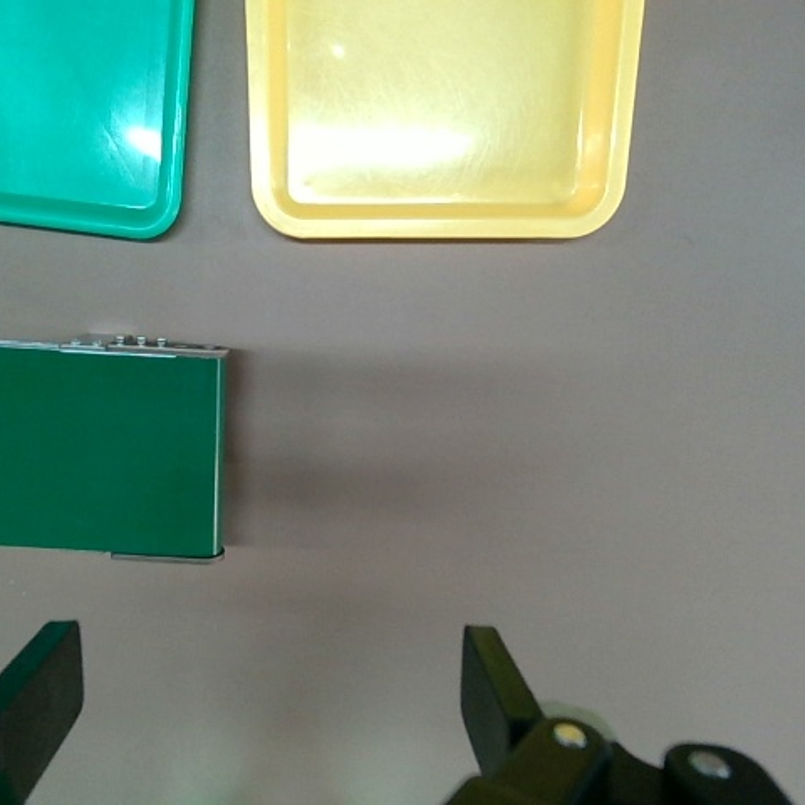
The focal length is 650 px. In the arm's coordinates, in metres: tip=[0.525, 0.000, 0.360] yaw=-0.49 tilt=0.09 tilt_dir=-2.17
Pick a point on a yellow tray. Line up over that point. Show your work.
Yellow tray: pixel (411, 118)
Going straight down, the gripper lands at: (307, 386)
Offset right in the picture ≈ 0.079 m
Offset up in the picture ≈ 0.198 m
Picture right, in the arm's axes = (cos(yaw), sin(yaw)) = (cos(-0.49), sin(-0.49)) = (0.882, -0.471)
Picture up, in the arm's axes = (-sin(yaw), cos(yaw)) = (0.471, 0.882)
Move = offset right · picture right + offset up · picture up = 0.079 · (0.882, -0.471) + 0.198 · (0.471, 0.882) = (0.163, 0.137) m
Goal = tip + move = (0.525, 0.000) + (0.163, 0.137) = (0.688, 0.137) m
Distance to move = √(0.163² + 0.137²) = 0.213 m
Lined up already (within 0.02 m)? 0.213 ≥ 0.02, so no
